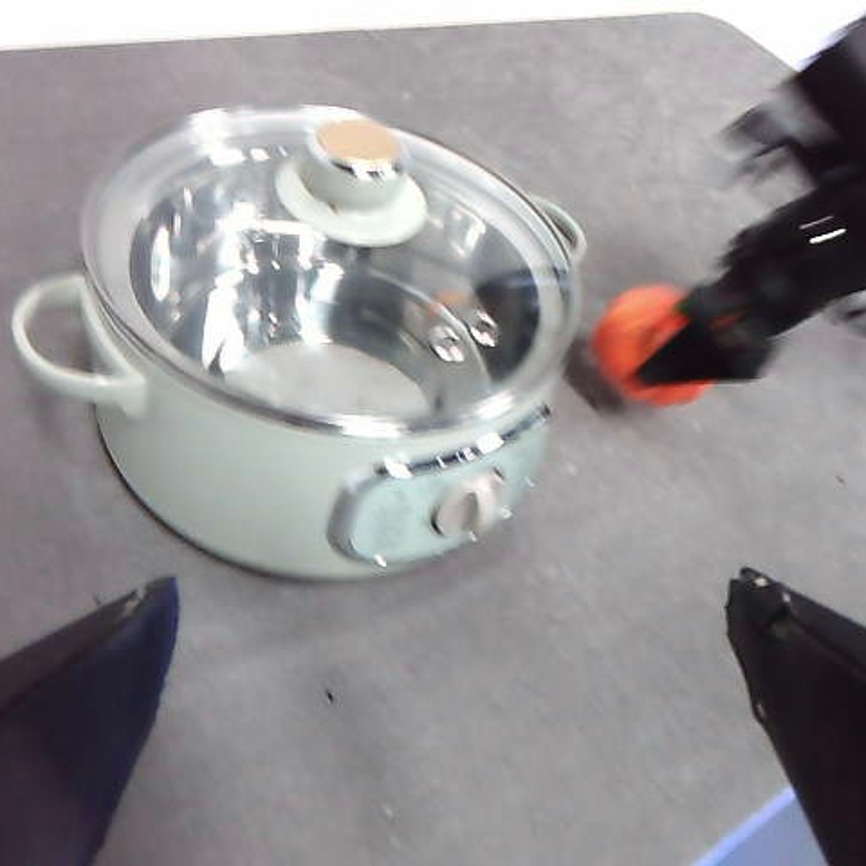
need to line the fingers up with the lid seen at column 345, row 217, which way, left or right?
Answer: left
Along the gripper frame's vertical axis, how far is the lid seen at column 345, row 217 from where the gripper points in centimetres? Use signs: + is up.
Answer: +3.4
How far forward, along the gripper's axis, is the lid seen at column 345, row 217 from the tips of the jaws in centimetres?
Answer: 26.5
